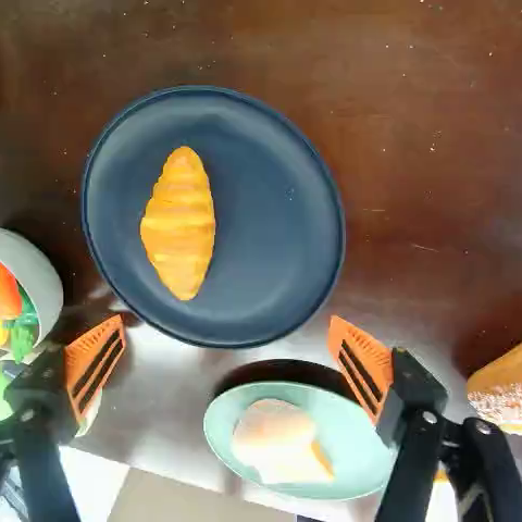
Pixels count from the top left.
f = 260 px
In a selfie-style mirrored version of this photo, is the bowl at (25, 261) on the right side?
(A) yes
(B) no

A

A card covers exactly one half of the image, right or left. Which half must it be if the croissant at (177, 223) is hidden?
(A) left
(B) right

A

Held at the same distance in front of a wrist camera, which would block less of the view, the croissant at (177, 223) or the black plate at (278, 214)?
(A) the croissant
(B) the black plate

A

